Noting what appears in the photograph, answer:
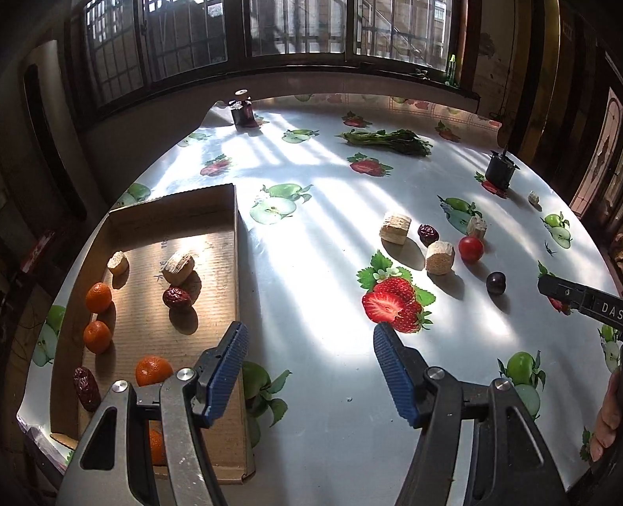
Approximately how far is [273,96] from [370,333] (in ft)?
4.234

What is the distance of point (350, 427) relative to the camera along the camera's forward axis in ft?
0.457

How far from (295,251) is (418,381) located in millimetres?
199

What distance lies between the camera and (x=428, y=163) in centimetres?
40.9

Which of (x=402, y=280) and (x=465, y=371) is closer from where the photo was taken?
(x=465, y=371)

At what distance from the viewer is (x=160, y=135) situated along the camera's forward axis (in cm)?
120.2

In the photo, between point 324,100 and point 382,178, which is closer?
point 382,178

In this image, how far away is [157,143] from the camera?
1234 millimetres

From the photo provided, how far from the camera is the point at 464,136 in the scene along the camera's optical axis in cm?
54.5

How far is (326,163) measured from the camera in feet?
1.276

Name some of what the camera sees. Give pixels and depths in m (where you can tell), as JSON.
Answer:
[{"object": "cardboard tray", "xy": [232, 249]}, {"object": "plum", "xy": [496, 282], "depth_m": 0.201}]

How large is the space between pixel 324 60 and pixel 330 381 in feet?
4.686

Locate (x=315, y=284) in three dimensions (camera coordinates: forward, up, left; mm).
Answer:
(226, -30, -4)

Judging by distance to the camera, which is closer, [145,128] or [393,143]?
[393,143]

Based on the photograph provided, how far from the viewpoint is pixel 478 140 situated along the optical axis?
0.541m

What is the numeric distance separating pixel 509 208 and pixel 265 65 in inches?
53.23

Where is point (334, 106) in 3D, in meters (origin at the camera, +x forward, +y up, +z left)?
(0.577, 0.406, -0.064)

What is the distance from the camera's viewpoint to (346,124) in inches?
21.52
